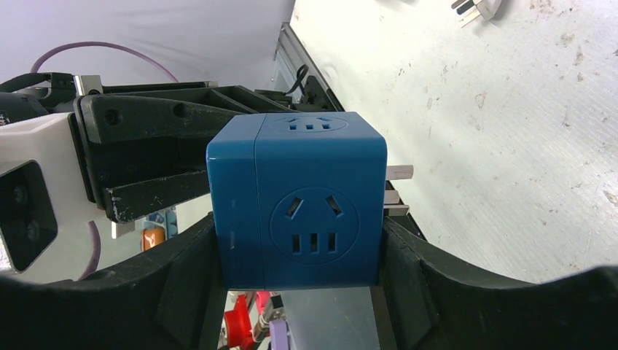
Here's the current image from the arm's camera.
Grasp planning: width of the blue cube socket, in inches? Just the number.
2.2
